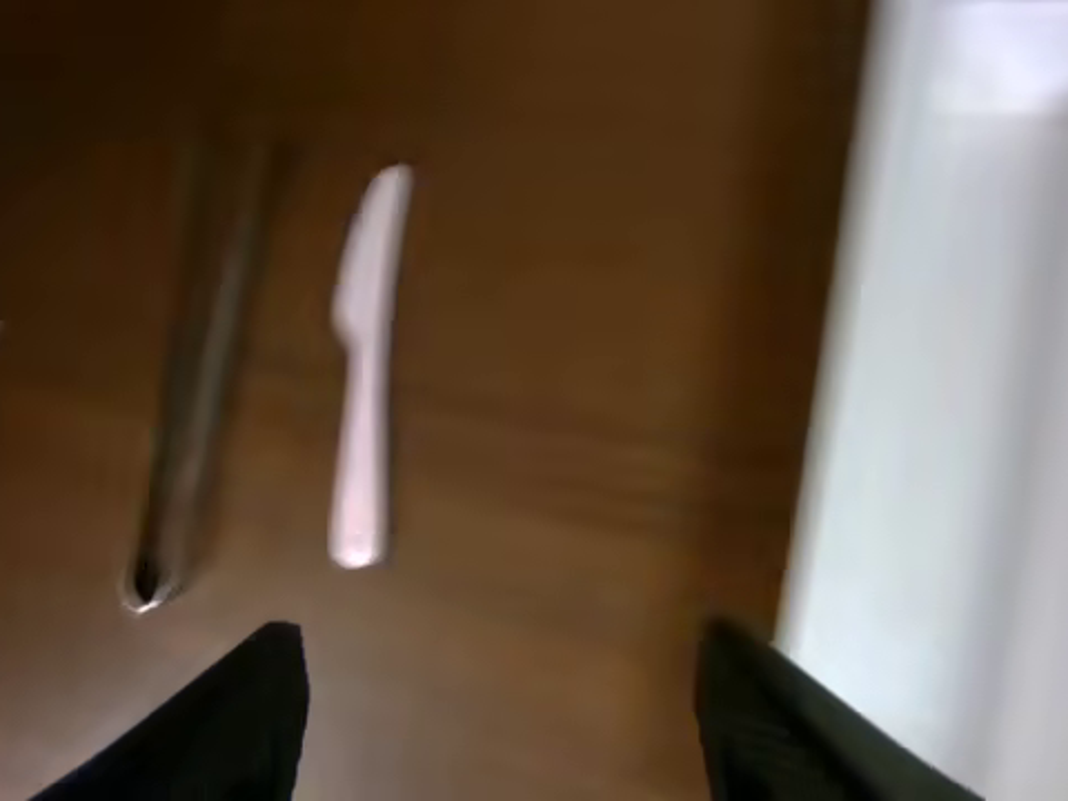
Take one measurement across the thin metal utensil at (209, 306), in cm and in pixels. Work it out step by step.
Real size ~ 22.4 cm
Opposite edges: (161, 603), (237, 140)
Size in pixels = sqrt((237 - 161)**2 + (603 - 140)**2) = 469 px
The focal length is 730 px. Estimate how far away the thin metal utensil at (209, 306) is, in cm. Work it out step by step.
Depth = focal length * real size / size in pixels = 730 * 22.4 / 469 = 34.9 cm
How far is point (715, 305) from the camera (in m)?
0.283
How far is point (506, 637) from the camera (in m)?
0.294
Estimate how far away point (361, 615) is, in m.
0.311
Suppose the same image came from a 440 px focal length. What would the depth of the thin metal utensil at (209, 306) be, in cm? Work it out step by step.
Depth = focal length * real size / size in pixels = 440 * 22.4 / 469 = 21.0 cm
